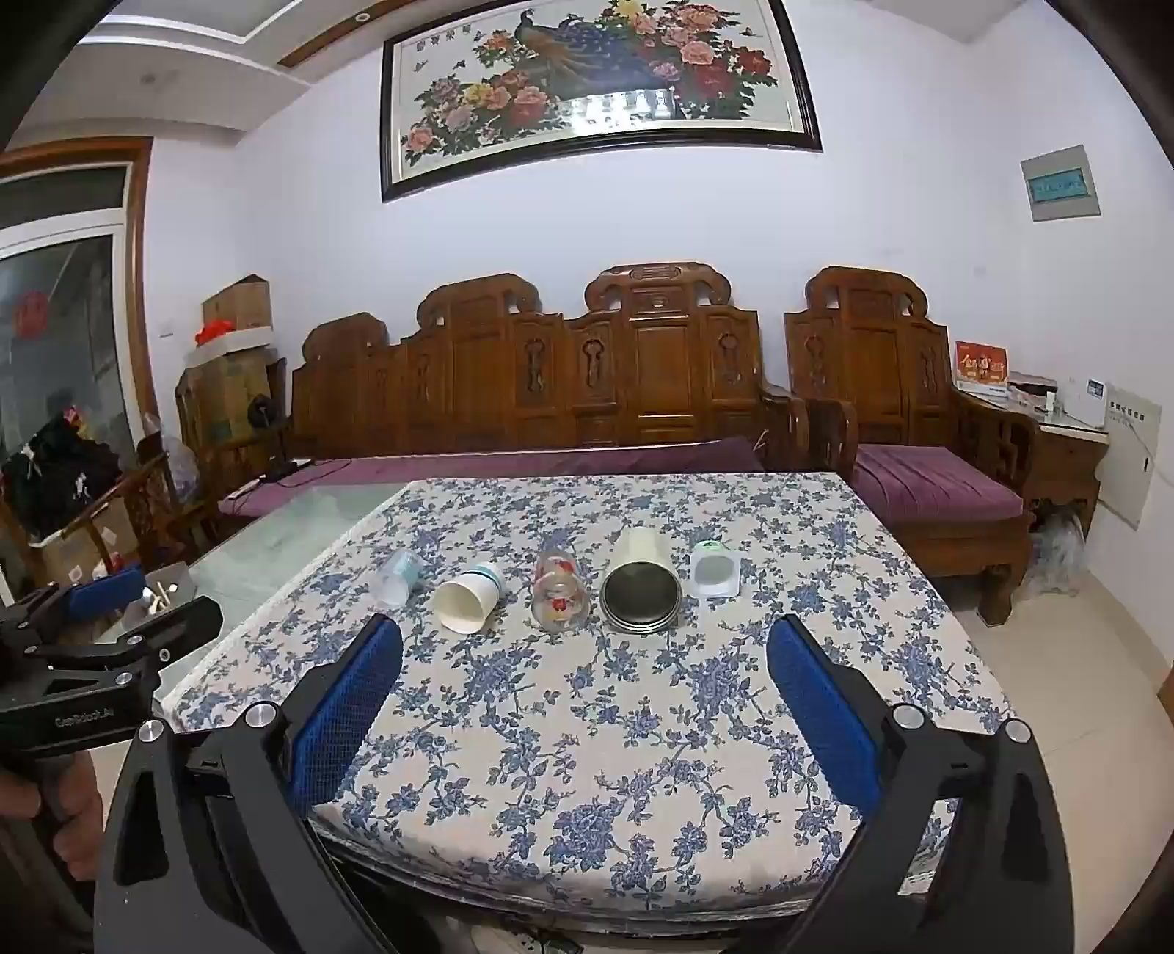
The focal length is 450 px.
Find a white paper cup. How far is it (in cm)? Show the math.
Location: (468, 599)
Opposite edges: (452, 579), (489, 616)
Size in the image = √((489 - 452)² + (616 - 579)²) = 52 px
Real size ≈ 6.0 cm
Depth = focal length × real size / size in the image = 450 × 6.0 / 52 = 51.9 cm
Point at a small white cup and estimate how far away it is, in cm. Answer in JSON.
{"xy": [714, 571], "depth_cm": 52.8}
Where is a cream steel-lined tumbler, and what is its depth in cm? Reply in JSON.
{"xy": [640, 584], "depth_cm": 49.8}
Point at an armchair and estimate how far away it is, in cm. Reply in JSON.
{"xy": [918, 441], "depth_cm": 132.0}
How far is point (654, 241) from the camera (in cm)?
143.7
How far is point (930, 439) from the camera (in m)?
1.302
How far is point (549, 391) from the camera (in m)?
1.621
